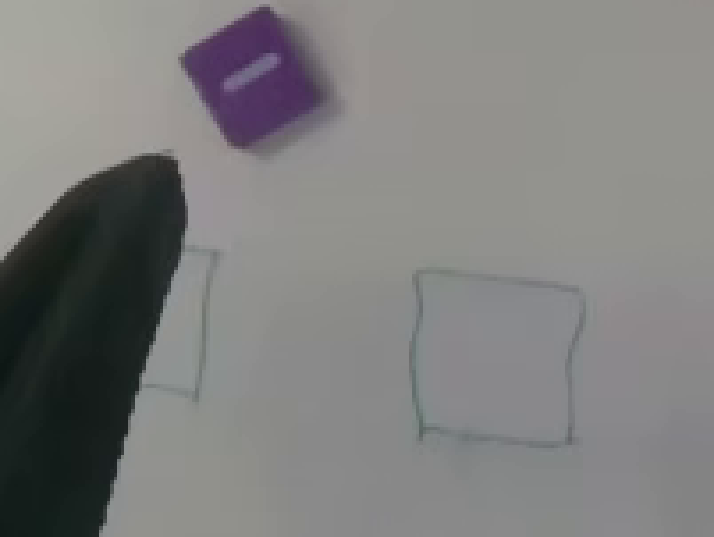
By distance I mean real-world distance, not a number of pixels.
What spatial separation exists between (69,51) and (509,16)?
13.0 centimetres

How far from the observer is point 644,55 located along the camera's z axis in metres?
0.334

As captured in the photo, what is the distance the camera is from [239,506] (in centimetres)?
35.0

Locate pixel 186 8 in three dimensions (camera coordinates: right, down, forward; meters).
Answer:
(-0.049, -0.077, 0.349)

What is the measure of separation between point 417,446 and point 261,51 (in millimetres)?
123

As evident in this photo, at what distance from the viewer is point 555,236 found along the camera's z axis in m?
0.338

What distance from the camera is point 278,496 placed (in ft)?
1.143

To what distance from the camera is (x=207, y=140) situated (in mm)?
349

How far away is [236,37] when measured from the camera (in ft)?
1.090

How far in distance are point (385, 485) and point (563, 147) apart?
0.113m

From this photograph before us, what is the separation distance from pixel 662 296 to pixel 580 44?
7.9cm

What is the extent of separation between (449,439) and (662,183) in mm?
99

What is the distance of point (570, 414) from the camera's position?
0.339 metres

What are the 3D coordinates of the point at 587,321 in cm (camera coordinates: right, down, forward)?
(6.9, 1.6, 33.8)

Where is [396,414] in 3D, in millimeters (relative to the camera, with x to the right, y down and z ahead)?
(13, 43, 344)

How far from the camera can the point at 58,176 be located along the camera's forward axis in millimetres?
354

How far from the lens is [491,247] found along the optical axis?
0.340 meters

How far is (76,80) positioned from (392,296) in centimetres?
11.3
